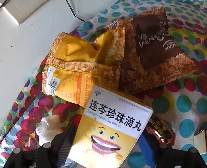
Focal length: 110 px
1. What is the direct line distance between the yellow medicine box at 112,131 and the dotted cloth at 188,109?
0.111 m
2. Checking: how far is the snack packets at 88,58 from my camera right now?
0.119 m
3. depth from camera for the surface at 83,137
0.091 m
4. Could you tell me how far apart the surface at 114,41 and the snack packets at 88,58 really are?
0.036 m
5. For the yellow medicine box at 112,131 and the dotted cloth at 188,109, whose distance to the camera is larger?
the dotted cloth
